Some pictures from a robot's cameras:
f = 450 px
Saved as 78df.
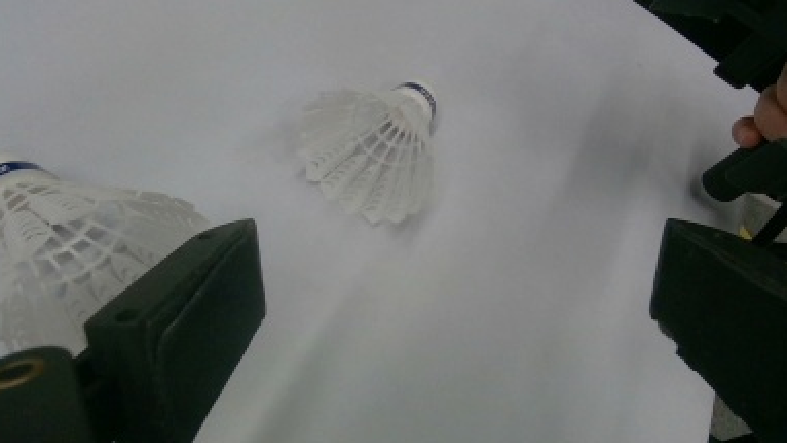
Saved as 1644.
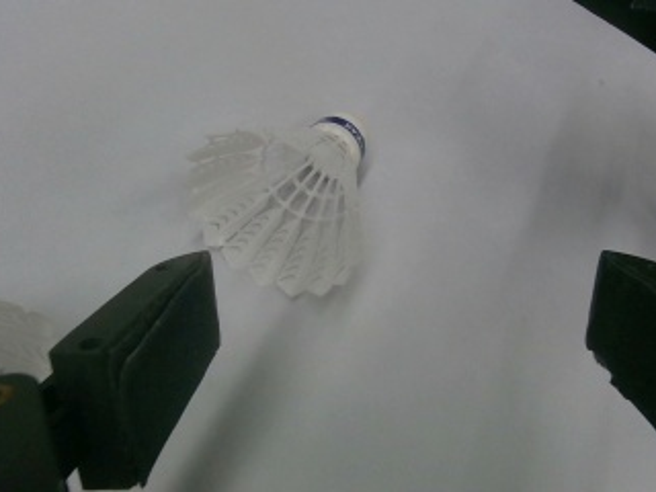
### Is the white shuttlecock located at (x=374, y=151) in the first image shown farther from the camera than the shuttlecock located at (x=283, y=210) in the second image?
Yes

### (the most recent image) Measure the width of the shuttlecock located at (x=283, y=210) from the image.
Approximately 0.068 metres

